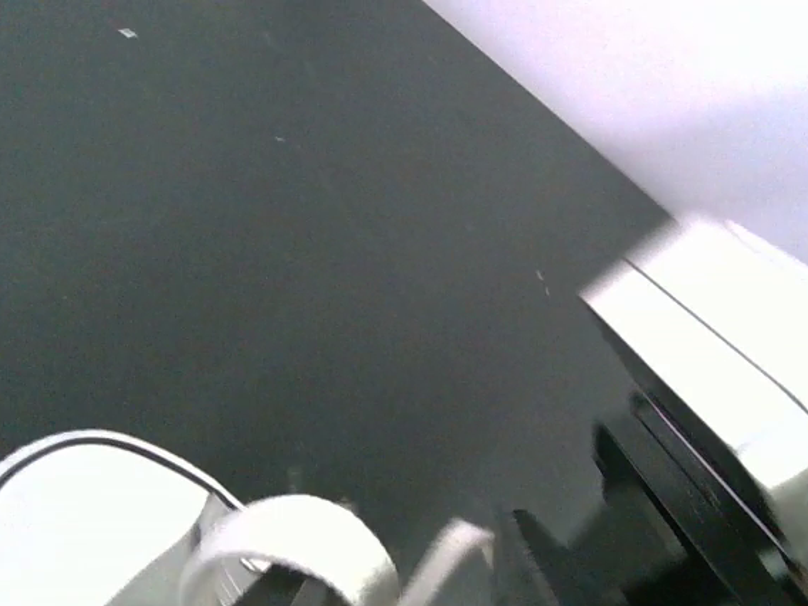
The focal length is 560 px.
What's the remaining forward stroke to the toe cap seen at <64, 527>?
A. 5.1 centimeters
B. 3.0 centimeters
A

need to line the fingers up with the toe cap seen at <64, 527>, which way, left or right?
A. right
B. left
B

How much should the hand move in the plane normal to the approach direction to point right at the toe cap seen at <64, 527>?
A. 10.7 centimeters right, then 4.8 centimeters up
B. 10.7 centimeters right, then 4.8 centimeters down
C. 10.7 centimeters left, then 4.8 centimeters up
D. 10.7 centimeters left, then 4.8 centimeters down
D

